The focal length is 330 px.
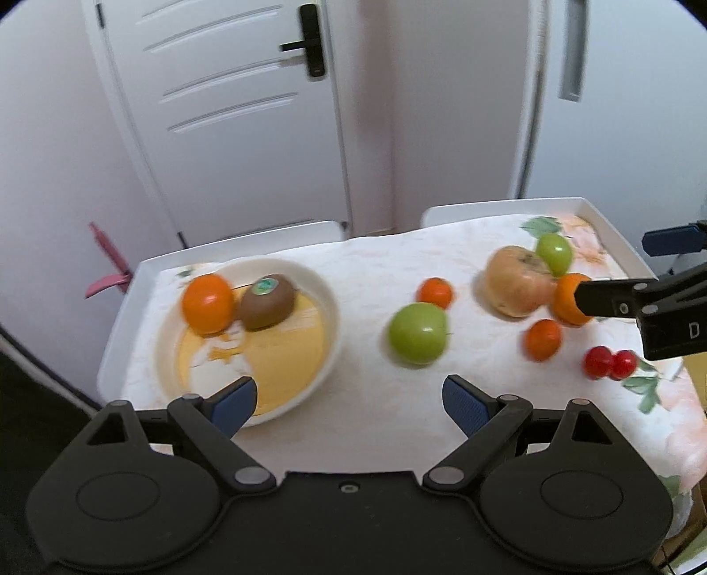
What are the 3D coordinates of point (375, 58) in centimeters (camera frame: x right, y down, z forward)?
(8.9, -84.1, 88.8)

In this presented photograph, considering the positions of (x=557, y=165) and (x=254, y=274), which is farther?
(x=557, y=165)

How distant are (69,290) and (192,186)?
2.196ft

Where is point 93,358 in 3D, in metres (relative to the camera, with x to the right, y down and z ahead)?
(-0.729, 0.147, 0.722)

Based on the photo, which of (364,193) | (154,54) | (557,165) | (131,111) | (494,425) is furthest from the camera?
(364,193)

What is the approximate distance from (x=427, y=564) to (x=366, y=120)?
1.256 m

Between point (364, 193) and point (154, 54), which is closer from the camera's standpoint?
point (154, 54)

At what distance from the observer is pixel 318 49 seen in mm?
831

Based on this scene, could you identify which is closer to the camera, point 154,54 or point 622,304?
point 622,304

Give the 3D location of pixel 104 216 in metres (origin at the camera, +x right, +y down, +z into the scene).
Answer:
(-0.809, -0.297, 0.835)

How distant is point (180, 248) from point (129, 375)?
1217 millimetres

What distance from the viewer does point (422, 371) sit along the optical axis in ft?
0.938

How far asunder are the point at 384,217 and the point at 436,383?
48.99 inches

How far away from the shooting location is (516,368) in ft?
0.904

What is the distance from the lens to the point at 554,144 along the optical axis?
0.402m

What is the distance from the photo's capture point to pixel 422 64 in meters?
0.646

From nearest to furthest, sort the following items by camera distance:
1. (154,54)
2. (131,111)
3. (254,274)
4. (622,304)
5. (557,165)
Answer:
(622,304) → (254,274) → (557,165) → (154,54) → (131,111)

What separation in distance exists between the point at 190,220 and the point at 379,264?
1181 millimetres

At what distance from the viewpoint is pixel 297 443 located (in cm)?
25.2

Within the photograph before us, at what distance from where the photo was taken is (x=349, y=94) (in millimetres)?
984

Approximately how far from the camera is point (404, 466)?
0.232 m

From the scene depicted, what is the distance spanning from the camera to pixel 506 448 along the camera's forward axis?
7.2cm

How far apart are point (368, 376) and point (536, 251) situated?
239 mm
